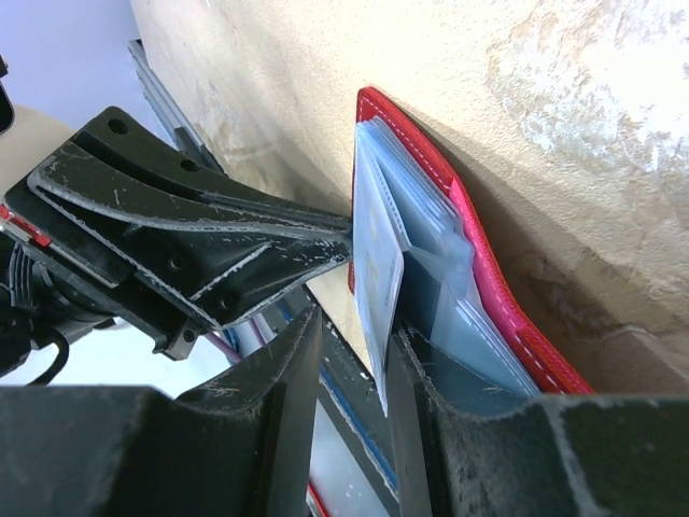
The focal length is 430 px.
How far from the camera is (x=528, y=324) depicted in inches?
3.72

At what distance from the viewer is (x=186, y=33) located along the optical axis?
0.306 m

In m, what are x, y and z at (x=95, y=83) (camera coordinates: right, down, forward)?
(-0.335, -0.236, 0.544)

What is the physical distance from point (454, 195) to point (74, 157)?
0.142 metres

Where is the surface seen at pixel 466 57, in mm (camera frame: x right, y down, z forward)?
(27, -50, 101)

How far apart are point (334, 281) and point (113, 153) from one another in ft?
0.399

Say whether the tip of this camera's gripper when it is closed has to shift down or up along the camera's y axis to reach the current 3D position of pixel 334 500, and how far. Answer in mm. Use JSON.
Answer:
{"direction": "down", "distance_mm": 240}

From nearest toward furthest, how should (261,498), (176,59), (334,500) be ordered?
(261,498) → (176,59) → (334,500)

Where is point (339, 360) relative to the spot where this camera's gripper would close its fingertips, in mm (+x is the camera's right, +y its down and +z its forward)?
(-7, 43, 124)

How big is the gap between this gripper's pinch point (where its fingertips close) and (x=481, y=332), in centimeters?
5.9

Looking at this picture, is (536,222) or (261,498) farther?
(536,222)

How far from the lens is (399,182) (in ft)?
0.390

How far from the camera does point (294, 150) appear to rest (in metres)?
0.214

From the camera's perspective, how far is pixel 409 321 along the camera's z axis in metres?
0.127

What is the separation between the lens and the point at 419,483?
6.6cm

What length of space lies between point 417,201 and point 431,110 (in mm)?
27

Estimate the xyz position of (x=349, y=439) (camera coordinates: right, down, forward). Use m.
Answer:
(-0.003, 0.128, 0.308)

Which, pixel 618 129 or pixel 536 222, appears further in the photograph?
pixel 536 222

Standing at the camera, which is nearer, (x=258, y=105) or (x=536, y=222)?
(x=536, y=222)

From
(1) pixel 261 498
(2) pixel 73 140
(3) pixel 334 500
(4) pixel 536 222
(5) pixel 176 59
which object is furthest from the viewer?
(3) pixel 334 500

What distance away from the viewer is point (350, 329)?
9.60 inches

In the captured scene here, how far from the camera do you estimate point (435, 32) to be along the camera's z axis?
0.107 m

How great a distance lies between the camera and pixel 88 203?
0.507ft

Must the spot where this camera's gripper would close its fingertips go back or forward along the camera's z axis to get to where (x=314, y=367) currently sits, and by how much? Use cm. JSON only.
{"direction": "back", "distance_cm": 2.9}

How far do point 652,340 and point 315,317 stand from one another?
8.7cm

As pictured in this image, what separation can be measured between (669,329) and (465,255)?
44mm

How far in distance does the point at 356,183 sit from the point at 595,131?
0.249ft
